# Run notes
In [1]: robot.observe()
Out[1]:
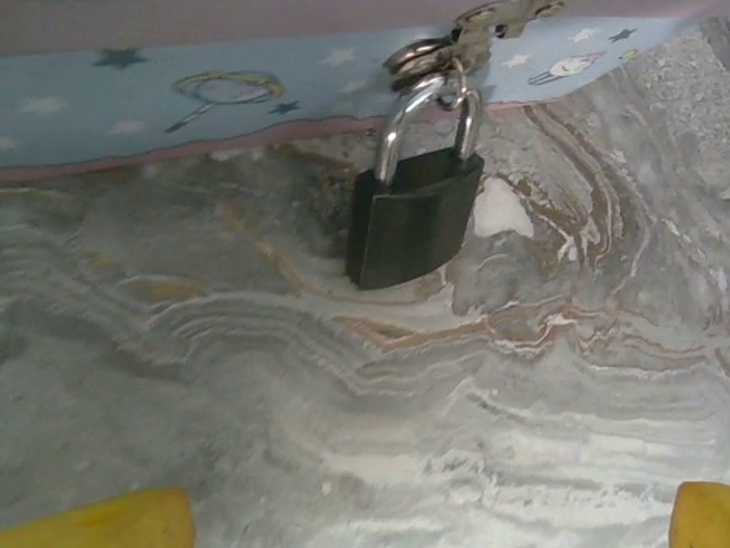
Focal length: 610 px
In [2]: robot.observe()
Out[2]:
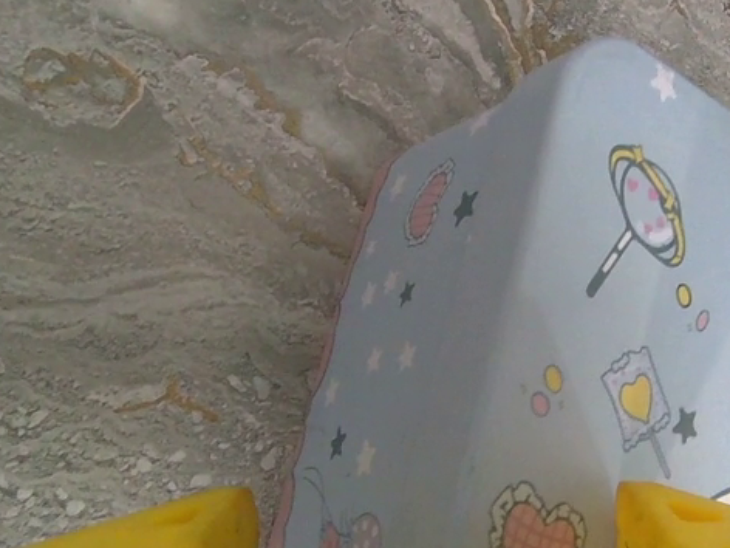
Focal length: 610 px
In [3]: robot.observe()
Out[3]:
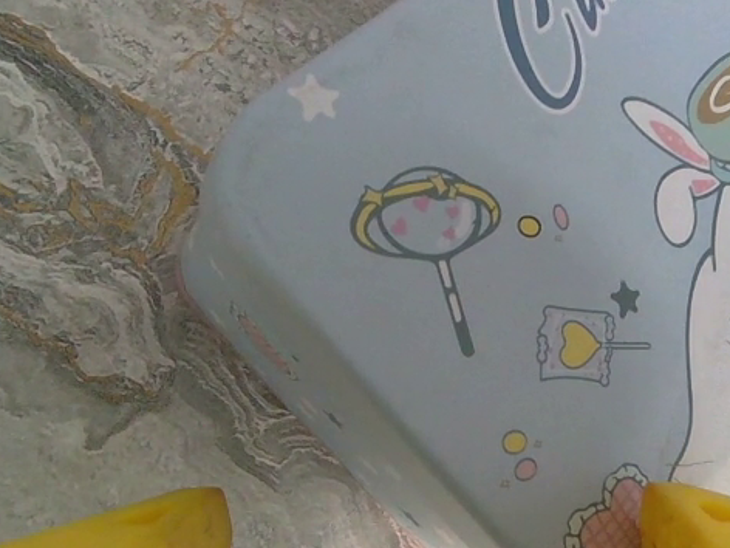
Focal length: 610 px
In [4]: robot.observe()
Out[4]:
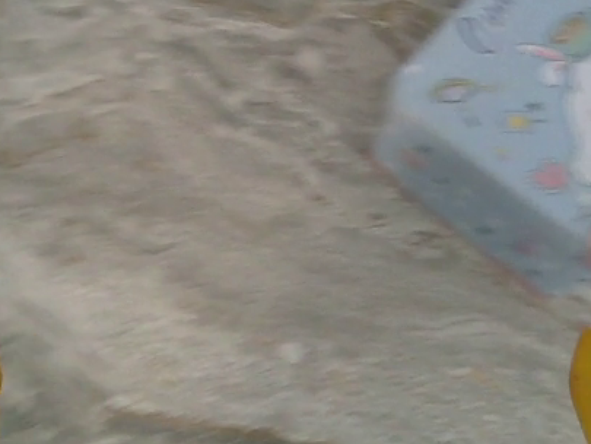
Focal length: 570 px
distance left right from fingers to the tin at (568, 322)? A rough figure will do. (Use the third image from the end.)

Close to 20 mm right.

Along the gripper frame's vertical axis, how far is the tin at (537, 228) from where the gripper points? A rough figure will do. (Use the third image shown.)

Roughly 41 mm up.

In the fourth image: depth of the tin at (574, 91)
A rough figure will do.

Estimated at 263 mm.

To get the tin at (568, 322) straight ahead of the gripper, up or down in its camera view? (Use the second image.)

Move up in the image.

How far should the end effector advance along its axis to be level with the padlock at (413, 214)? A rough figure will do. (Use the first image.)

Close to 59 mm.

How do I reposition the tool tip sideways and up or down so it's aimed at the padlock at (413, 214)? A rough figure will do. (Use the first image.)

Shift it 4 mm left and 29 mm up.

